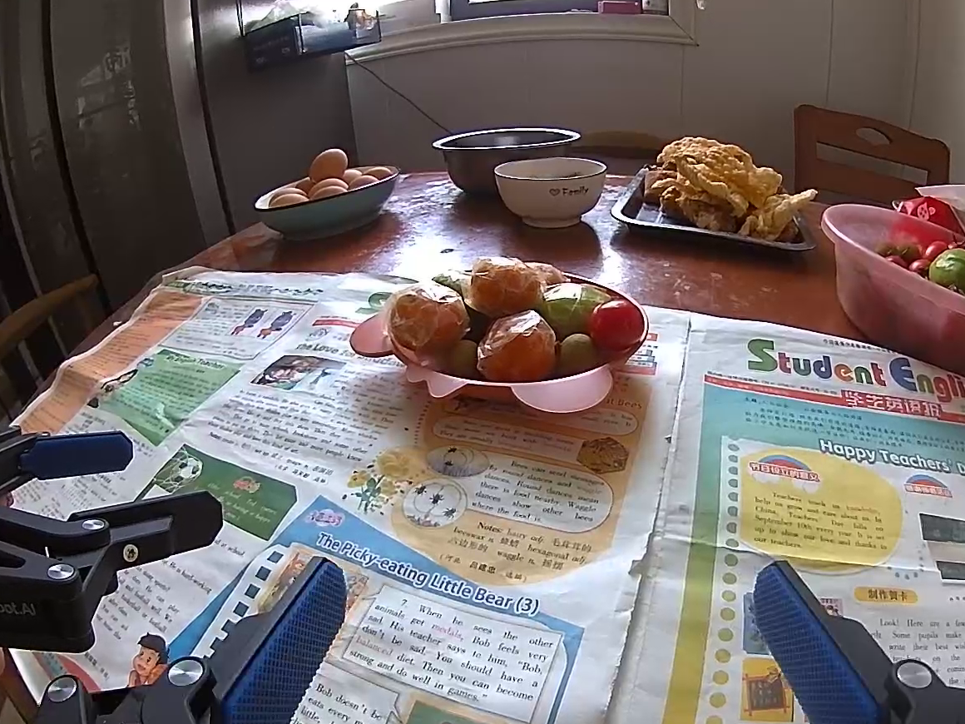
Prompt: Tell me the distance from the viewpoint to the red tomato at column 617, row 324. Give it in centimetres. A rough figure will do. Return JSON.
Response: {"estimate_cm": 25}

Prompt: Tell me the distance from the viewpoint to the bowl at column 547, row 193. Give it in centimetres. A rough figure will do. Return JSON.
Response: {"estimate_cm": 44}

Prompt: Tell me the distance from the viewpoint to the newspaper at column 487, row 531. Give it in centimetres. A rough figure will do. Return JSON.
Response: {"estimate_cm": 21}

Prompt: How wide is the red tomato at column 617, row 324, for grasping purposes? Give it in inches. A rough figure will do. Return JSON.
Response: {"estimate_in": 1}

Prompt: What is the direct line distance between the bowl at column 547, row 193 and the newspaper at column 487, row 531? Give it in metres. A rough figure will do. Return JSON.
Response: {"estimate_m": 0.35}

